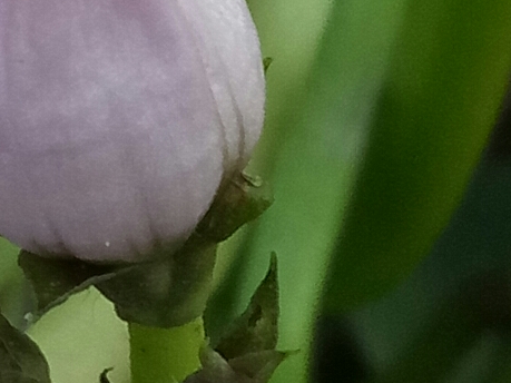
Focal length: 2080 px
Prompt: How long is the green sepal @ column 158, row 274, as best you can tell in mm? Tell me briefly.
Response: That's around 11 mm.

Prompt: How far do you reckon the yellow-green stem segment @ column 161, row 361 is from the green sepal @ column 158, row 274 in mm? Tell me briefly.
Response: Best guess: 7 mm.

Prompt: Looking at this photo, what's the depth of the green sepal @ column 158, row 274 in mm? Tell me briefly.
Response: I'd estimate 85 mm.

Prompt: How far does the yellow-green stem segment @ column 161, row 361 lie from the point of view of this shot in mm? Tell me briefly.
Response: Roughly 91 mm from the viewpoint.

